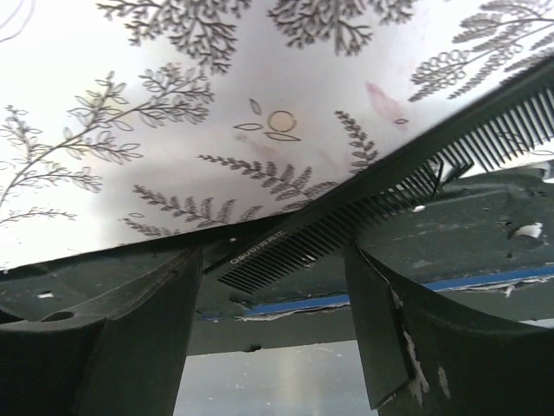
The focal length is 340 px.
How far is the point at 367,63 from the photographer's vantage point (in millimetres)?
83

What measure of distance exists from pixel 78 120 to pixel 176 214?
45 millimetres

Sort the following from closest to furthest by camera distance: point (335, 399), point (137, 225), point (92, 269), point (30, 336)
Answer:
point (30, 336) < point (137, 225) < point (92, 269) < point (335, 399)

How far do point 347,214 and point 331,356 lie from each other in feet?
0.52

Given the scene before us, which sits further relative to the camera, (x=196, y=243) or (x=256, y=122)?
(x=196, y=243)

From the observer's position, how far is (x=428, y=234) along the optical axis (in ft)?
0.46

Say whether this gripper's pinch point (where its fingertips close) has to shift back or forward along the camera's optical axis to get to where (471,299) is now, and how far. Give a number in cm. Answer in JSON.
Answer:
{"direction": "forward", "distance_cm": 2.3}

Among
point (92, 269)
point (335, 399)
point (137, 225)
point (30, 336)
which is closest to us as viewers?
point (30, 336)

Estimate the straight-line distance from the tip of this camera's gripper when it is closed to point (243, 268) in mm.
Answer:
20

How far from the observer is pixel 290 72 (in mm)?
85

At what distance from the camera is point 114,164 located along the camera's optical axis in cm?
10.8

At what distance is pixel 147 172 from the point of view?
11.1 centimetres

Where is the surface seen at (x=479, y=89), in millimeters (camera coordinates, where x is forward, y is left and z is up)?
(87, -53, 32)

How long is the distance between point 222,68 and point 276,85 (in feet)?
0.05

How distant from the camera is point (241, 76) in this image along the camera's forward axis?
8.6 cm

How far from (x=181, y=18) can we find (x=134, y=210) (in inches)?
2.86

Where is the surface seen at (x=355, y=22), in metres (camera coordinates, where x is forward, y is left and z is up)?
(0.076, -0.017, 0.043)

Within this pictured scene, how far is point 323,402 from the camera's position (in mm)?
357

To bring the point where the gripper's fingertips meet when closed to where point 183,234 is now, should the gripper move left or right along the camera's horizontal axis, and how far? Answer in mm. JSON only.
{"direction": "left", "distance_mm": 38}

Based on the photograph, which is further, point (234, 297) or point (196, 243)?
point (234, 297)

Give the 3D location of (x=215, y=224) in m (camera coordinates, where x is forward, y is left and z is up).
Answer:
(0.131, 0.024, -0.005)

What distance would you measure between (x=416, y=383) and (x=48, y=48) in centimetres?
11.6

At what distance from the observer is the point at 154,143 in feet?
0.34

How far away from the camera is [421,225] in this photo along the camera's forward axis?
0.442 ft

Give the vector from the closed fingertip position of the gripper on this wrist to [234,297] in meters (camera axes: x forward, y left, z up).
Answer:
(0.033, 0.022, -0.027)

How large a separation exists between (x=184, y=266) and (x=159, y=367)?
35 mm

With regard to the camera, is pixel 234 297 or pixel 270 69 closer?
pixel 270 69
